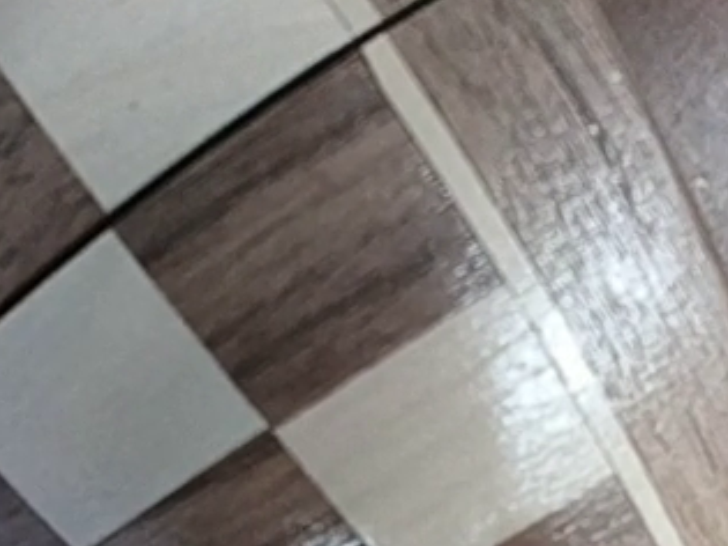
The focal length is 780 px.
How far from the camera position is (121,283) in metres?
0.080

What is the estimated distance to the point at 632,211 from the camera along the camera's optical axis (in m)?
0.082

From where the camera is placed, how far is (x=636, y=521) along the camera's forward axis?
9.2 cm

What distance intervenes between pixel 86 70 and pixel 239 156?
0.060 feet

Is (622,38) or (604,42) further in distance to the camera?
(622,38)

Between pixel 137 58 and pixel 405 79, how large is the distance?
2.7 cm

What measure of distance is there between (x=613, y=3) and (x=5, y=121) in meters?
0.079

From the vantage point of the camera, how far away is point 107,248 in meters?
0.079

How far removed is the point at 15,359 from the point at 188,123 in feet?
0.107

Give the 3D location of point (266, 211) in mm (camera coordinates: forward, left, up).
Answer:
(80, 10, 6)

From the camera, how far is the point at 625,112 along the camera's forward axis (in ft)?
0.261

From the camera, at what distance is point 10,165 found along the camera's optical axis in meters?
0.076

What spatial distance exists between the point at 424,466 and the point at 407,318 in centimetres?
1.8

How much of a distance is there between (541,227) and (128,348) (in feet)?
0.152

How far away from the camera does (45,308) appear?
8.0 centimetres

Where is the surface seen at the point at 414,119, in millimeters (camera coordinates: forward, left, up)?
(78, -5, 16)

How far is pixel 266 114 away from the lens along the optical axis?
77 mm

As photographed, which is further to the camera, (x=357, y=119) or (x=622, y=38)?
(x=622, y=38)

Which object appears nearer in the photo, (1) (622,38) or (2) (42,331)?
(2) (42,331)

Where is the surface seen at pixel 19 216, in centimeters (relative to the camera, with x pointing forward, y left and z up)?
(7.8, 3.6, 0.7)

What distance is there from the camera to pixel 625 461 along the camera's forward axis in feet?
0.295
